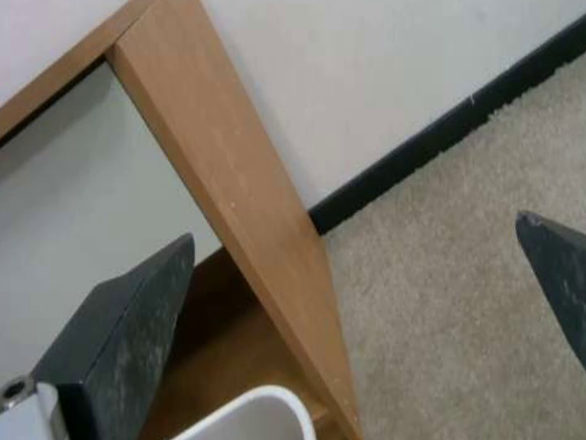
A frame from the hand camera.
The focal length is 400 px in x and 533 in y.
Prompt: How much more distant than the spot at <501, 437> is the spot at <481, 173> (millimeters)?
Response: 228 mm

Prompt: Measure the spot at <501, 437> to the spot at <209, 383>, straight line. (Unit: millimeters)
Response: 402 mm

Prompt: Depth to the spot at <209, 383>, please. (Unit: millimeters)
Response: 618 mm

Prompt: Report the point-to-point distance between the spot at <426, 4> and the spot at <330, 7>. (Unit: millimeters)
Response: 158 mm

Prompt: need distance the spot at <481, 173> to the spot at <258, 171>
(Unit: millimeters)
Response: 378 mm

